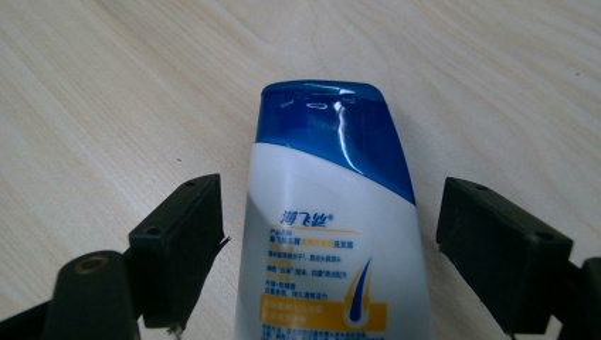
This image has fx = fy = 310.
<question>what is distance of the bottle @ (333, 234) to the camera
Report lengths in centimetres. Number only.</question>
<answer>8.5</answer>
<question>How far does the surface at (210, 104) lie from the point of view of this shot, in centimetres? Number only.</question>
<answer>13.5</answer>
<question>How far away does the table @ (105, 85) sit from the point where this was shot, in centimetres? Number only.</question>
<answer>14.3</answer>
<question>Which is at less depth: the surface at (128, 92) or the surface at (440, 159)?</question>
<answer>surface at (440, 159)</answer>
